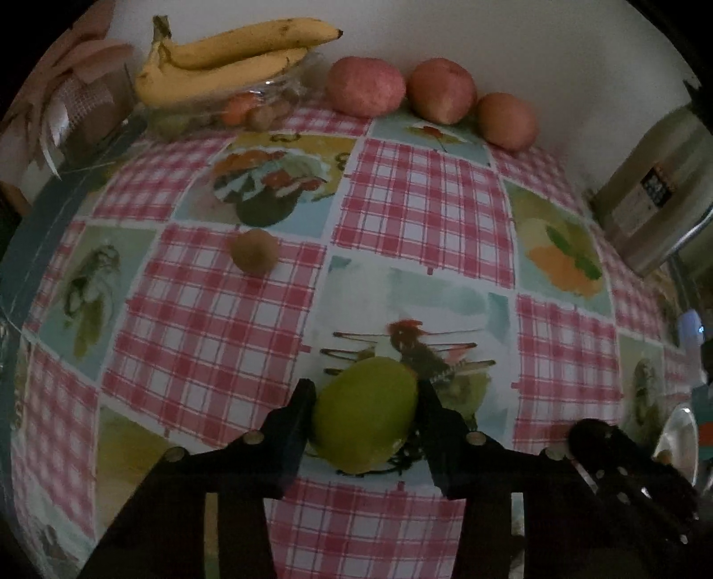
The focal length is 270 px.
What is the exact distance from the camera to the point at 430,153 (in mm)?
202

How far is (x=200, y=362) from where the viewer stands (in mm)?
125

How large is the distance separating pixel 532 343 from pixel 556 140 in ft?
1.01

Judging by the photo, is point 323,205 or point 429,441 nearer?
point 429,441

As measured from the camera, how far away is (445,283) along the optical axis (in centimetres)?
15.5

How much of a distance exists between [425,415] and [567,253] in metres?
0.19

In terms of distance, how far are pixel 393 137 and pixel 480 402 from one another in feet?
0.73

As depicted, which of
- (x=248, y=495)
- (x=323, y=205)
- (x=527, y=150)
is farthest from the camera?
(x=527, y=150)

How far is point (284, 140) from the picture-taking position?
0.19 m

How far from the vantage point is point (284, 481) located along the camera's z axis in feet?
0.22

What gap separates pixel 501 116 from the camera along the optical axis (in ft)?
0.64

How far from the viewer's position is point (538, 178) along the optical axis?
0.716ft

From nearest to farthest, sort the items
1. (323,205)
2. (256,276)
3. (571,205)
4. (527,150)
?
(256,276), (323,205), (571,205), (527,150)

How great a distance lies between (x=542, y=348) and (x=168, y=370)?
22.2 centimetres

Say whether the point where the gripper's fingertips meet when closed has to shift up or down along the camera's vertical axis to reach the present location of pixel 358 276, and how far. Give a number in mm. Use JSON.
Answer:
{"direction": "up", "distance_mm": 55}

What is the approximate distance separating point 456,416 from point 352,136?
0.23 m

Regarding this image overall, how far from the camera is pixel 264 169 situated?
0.18 metres

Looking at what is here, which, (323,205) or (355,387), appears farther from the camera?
(323,205)

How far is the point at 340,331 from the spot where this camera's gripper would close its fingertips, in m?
0.03

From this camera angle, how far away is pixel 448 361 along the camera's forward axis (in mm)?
139

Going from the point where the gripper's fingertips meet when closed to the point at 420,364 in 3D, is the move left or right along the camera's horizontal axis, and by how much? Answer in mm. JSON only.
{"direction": "right", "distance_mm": 31}

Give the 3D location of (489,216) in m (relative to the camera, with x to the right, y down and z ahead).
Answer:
(0.096, -0.073, 0.179)

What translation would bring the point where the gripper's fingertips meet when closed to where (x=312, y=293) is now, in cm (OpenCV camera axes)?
(-2.6, -4.5, 1.5)

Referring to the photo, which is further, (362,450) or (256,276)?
(256,276)

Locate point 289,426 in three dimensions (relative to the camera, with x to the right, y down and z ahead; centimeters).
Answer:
(-2.4, 3.7, 8.3)

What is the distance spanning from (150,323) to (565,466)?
0.21m

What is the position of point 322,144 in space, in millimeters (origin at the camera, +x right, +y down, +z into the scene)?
(-32, -139, 193)
